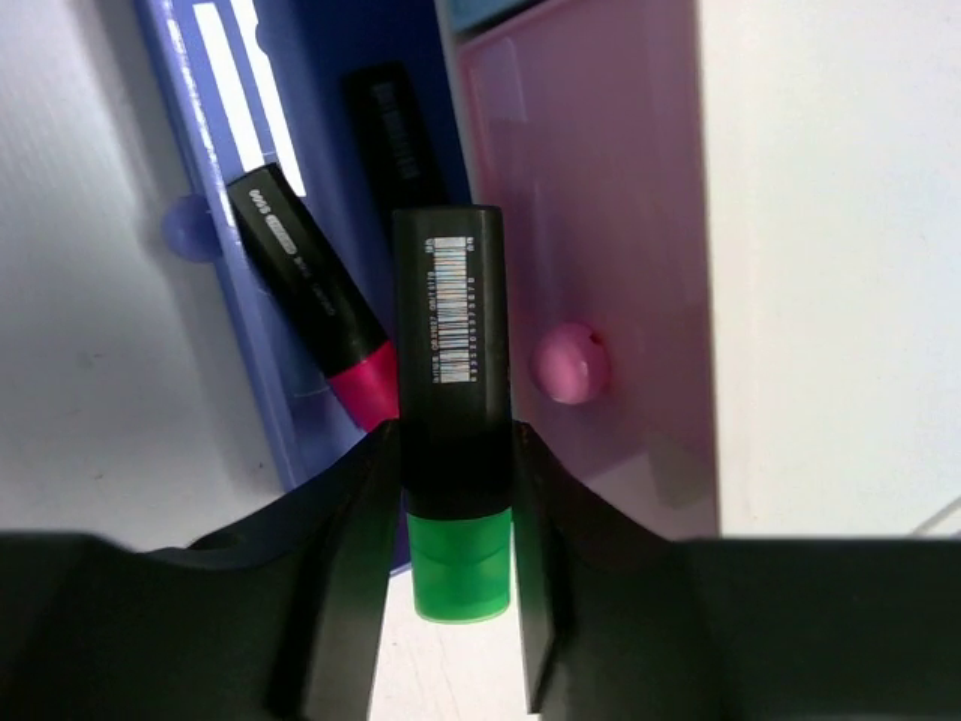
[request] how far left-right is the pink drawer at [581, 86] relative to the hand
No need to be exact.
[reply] 1 in right, approximately.
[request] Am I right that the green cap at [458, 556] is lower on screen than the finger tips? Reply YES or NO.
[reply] YES.
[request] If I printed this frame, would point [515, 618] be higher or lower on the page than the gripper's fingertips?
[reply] In the frame, point [515, 618] appears lower than the gripper's fingertips.
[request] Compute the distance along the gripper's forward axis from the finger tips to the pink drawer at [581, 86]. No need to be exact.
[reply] Roughly 1 in.
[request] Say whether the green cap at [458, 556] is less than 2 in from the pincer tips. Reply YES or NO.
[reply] YES.
